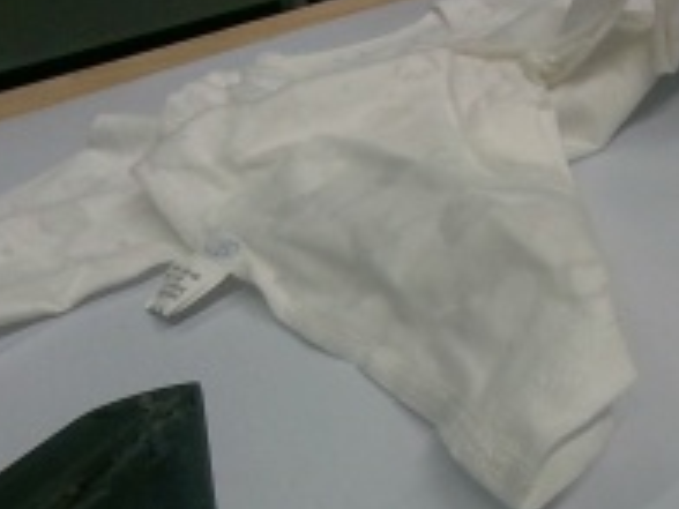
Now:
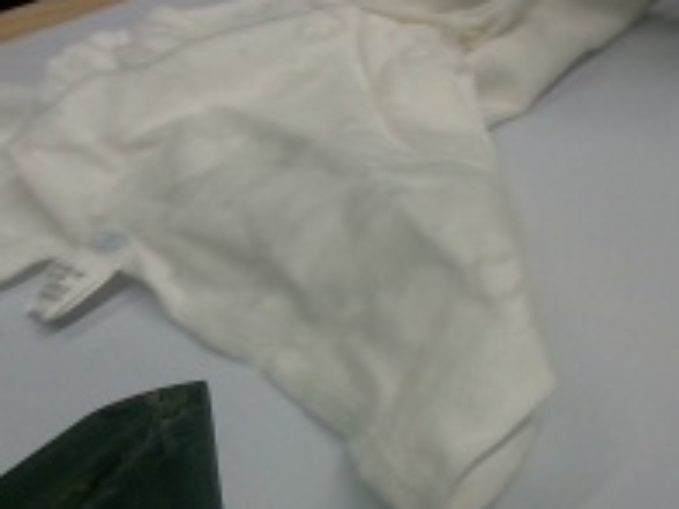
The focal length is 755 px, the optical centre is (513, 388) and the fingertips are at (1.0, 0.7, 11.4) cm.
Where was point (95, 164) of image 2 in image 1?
[212, 182]
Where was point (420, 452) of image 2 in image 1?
[509, 433]
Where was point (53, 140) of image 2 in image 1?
[176, 161]
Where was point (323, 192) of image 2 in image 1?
[421, 205]
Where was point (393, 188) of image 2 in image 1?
[487, 201]
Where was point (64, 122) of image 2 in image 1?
[186, 146]
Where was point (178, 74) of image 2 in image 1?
[287, 107]
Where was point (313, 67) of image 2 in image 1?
[408, 103]
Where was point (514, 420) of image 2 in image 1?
[598, 406]
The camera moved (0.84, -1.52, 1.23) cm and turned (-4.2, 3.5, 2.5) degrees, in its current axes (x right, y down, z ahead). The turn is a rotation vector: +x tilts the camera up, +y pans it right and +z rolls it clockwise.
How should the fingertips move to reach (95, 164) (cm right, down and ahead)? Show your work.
Match in image 1: (212, 182)
Lens distortion: small
With the camera's turn undone = (212, 182) rotated by (4.2, -3.5, -2.5) degrees = (139, 130)
Disparity in x = 139 - 95 = 44 px
Pixels from centre = 139 - 513 = -374 px
Depth = (focal length * move right - pixels from centre * move ahead) / disparity = (755 * 0.84 - (-374) * 1.23) / 44 = (634.2 - (-460.02)) / 44 = 1094.22 / 44 = 24.9 cm
Right of the camera ~ -14.0 cm
Down from the camera ~ -7.4 cm
Offset = (right, down, depth) - fingertips = (-14.0, -7.4, 24.9) - (1.0, 0.7, 11.4) = (-15.0, -8.1, 13.5) cm
Between the fingers? no
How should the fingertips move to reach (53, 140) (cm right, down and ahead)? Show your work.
Match in image 1: (176, 161)
Lens distortion: small
With the camera's turn undone = (176, 161) rotated by (4.2, -3.5, -2.5) degrees = (98, 108)
Disparity in x = 98 - 53 = 45 px
Pixels from centre = 98 - 513 = -415 px
Depth = (focal length * move right - pixels from centre * move ahead) / disparity = (755 * 0.84 - (-415) * 1.23) / 45 = (634.2 - (-510.45)) / 45 = 1144.65 / 45 = 25.4 cm
Right of the camera ~ -15.7 cm
Down from the camera ~ -8.4 cm
Offset = (right, down, depth) - fingertips = (-15.7, -8.4, 25.4) - (1.0, 0.7, 11.4) = (-16.7, -9.1, 14.0) cm
Between the fingers? no
